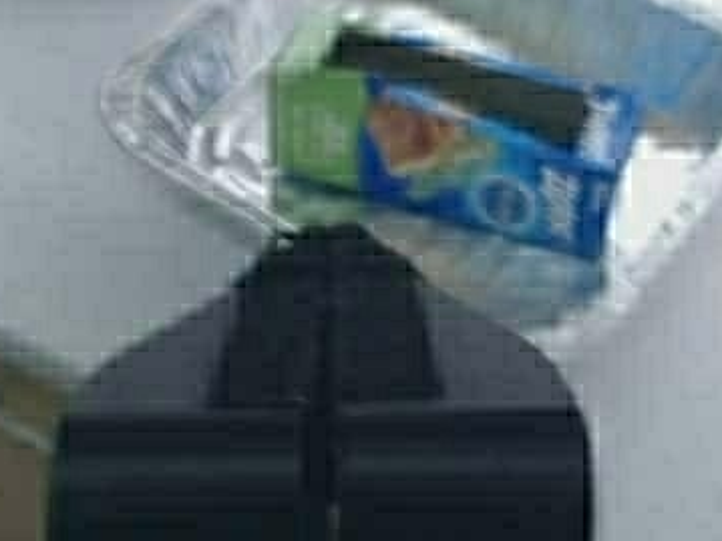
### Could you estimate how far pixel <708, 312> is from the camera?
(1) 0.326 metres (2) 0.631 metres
(2)

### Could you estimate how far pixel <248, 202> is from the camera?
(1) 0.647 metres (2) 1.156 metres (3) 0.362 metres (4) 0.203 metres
(1)

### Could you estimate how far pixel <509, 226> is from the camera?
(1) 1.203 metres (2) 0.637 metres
(2)

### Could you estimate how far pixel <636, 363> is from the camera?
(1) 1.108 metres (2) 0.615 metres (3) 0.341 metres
(2)

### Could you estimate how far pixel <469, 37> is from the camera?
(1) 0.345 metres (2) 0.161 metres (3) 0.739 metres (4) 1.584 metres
(3)

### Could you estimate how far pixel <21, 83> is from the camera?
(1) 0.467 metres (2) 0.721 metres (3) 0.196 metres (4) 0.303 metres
(2)

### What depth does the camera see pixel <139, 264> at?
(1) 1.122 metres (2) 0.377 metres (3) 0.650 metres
(3)

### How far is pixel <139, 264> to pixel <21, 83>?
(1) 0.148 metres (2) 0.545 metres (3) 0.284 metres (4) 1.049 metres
(1)

